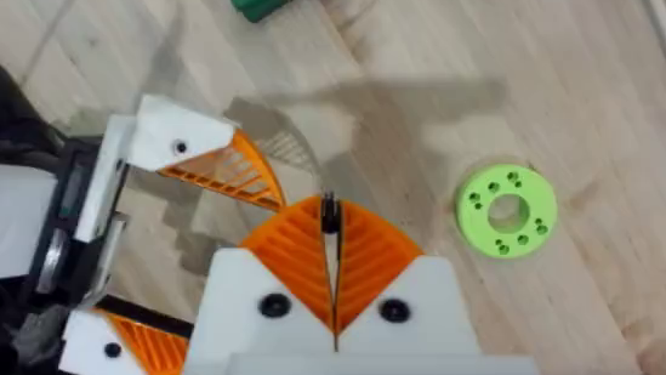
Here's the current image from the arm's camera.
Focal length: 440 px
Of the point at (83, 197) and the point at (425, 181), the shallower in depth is the point at (83, 197).
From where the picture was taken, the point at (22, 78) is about 41.9 cm away.
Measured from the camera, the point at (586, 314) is 44.8 cm away.
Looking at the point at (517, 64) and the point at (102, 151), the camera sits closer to the point at (102, 151).
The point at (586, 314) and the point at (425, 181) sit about 21.4 cm from each other.
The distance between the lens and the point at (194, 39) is 40.7 cm.
